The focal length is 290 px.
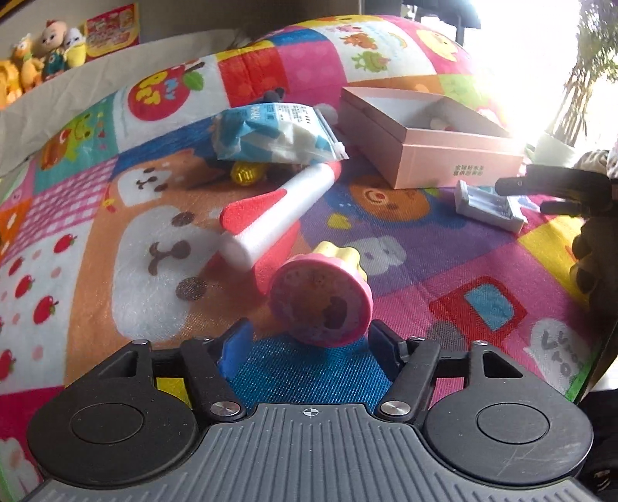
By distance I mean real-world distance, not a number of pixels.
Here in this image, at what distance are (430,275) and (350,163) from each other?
17.7 centimetres

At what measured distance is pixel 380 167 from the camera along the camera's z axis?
0.998 feet

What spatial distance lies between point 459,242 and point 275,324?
0.556 ft

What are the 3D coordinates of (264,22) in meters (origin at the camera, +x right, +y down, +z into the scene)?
(-0.167, -0.843, 0.790)

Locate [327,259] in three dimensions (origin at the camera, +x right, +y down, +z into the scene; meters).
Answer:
(0.007, 0.002, 0.128)

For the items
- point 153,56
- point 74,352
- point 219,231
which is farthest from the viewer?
point 153,56

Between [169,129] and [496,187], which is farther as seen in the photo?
[169,129]

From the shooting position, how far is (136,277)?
190mm

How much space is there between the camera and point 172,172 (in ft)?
1.022

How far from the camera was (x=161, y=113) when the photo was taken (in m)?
0.373

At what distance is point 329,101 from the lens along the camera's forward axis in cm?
42.2

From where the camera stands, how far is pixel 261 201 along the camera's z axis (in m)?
0.182

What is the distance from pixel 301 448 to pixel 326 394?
0.094 metres

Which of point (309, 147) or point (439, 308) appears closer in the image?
point (439, 308)

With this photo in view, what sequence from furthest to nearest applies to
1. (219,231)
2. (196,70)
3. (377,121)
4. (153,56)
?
(153,56), (196,70), (377,121), (219,231)

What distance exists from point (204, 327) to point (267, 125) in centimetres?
16.8

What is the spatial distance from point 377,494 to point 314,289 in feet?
0.342

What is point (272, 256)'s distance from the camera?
0.190 m

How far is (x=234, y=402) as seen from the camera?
0.064 meters

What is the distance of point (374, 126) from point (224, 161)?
18.0cm

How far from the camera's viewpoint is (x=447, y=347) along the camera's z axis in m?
0.155

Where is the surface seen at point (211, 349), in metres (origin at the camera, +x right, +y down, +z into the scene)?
(-0.036, 0.034, 0.096)
